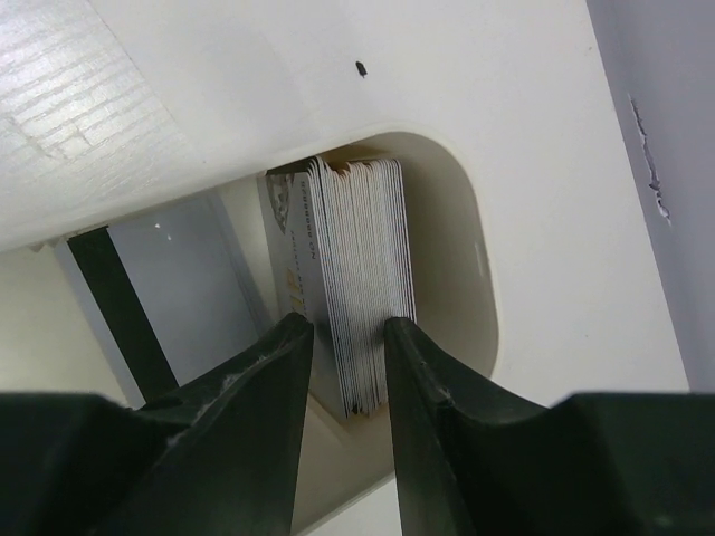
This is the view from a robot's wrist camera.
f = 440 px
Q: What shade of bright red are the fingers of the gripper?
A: The fingers of the gripper are not red; they are black.
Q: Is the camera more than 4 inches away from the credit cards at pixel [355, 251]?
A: yes
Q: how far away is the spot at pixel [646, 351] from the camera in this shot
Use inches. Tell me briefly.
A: The depth of the spot at pixel [646, 351] is 13.8 inches.
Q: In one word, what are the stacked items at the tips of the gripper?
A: Cards
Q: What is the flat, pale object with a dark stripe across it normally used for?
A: A plastic card with a magnetic stripe is normally used for making payments or for identification.
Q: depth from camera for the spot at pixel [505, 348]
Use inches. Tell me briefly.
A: Measured from the camera, the spot at pixel [505, 348] is 10.5 inches away.
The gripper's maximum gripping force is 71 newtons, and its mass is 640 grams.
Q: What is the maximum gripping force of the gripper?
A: 71 newtons
